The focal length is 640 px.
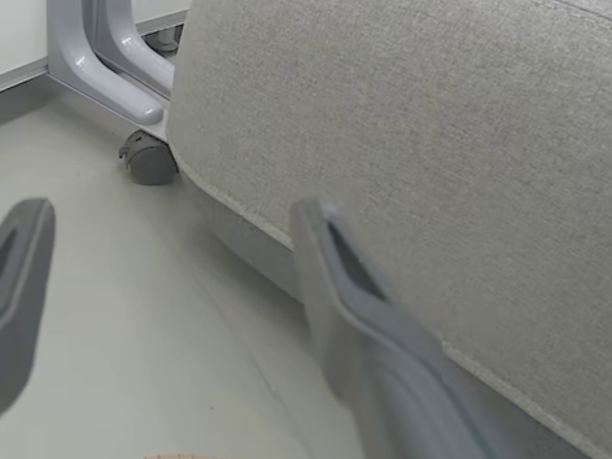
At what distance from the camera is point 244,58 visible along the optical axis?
0.421 metres

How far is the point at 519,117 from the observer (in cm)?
34.1

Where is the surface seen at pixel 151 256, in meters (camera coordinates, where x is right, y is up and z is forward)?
(-0.146, -0.026, 0.592)

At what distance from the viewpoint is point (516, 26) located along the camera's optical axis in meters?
0.334

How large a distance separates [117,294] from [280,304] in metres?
0.149

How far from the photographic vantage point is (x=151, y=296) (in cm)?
56.0

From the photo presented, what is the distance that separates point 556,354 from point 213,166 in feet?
0.844

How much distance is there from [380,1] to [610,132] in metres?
0.135

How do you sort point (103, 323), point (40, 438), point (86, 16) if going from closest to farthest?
1. point (40, 438)
2. point (103, 323)
3. point (86, 16)

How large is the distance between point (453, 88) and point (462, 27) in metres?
0.032

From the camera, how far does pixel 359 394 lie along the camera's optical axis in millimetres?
77

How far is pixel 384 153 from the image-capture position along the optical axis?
388 mm

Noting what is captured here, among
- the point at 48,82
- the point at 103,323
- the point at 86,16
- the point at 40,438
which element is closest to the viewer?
the point at 40,438

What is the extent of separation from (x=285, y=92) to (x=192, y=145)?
0.377ft

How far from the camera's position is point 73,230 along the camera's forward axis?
0.589 m

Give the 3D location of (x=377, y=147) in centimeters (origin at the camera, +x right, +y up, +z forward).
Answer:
(4.2, 5.0, 38.9)

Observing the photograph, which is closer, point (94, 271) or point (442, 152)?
point (442, 152)

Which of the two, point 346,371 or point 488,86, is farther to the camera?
point 488,86

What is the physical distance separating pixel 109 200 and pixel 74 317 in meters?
0.153

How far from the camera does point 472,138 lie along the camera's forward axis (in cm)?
35.5

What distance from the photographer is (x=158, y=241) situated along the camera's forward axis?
610 millimetres

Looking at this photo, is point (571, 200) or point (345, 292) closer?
point (345, 292)

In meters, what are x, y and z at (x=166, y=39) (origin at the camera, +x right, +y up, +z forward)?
(-0.184, 0.255, 0.814)
